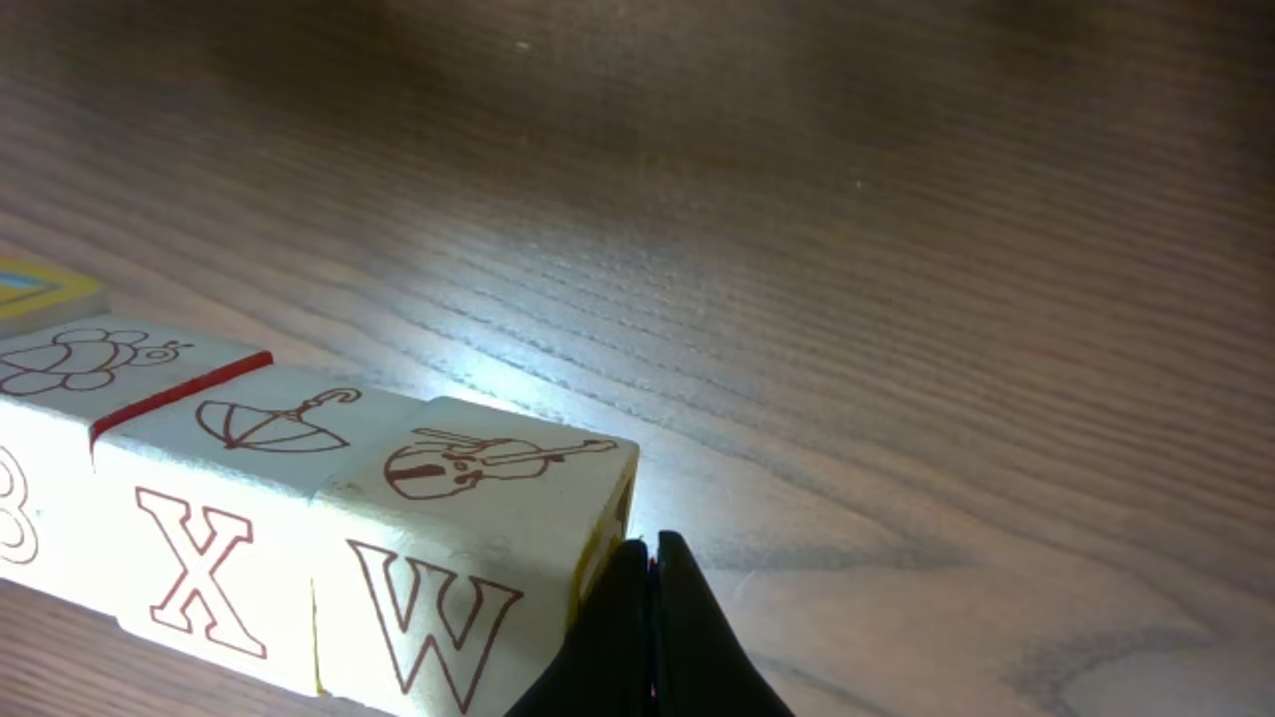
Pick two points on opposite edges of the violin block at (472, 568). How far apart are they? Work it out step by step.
True size ≈ 3.4 cm
Edge pixels: (321, 532), (581, 594)
Size in pixels = sqrt((581 - 321)^2 + (594 - 532)^2) = 267 px
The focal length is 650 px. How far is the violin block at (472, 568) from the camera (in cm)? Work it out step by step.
Distance from the camera = focal length * true size / size in pixels = 650 * 3.4 / 267 = 8.3 cm
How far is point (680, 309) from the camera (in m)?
0.201
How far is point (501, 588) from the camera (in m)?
0.077
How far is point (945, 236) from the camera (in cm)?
18.9
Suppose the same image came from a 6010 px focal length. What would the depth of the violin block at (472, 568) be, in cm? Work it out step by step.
Distance from the camera = focal length * true size / size in pixels = 6010 * 3.4 / 267 = 76.5 cm
